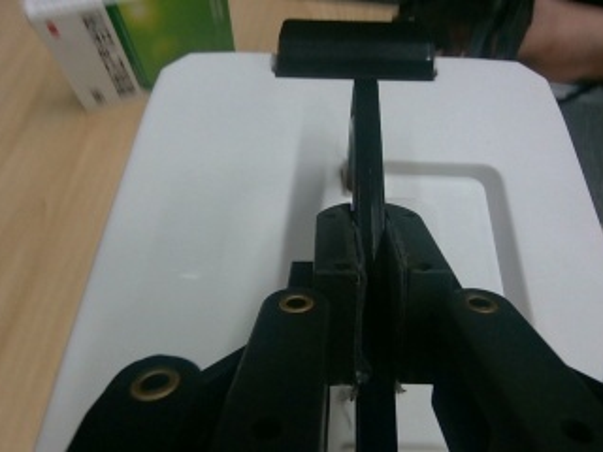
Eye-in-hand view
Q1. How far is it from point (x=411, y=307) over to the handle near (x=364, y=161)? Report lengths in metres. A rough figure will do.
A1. 0.05 meters

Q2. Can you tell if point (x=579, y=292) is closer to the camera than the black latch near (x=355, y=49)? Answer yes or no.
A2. yes

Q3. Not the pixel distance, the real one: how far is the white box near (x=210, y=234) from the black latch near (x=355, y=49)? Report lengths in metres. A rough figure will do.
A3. 0.10 meters

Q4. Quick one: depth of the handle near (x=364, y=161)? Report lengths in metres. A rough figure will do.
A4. 0.11 meters

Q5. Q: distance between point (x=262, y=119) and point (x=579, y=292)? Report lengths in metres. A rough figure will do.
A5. 0.12 meters

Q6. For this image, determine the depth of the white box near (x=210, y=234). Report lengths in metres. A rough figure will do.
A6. 0.13 meters

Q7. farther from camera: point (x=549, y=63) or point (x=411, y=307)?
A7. point (x=549, y=63)

